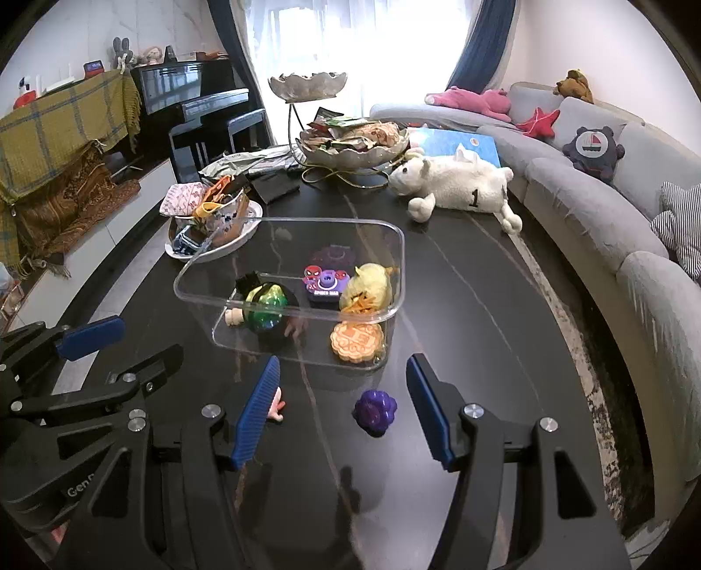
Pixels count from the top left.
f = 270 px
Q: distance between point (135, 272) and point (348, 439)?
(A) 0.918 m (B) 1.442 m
B
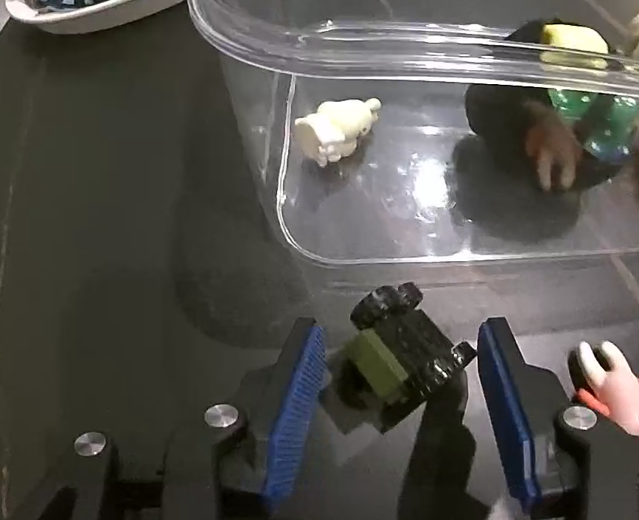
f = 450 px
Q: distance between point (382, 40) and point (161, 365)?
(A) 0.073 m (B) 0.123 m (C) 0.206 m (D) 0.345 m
B
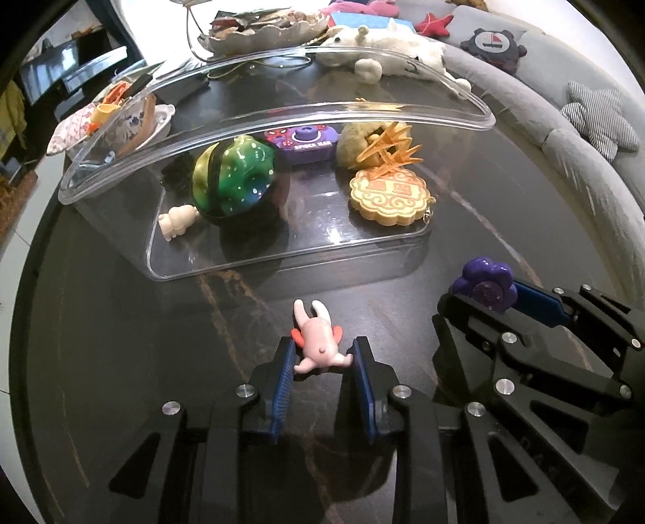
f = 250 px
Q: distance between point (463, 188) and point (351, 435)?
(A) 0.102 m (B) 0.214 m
B
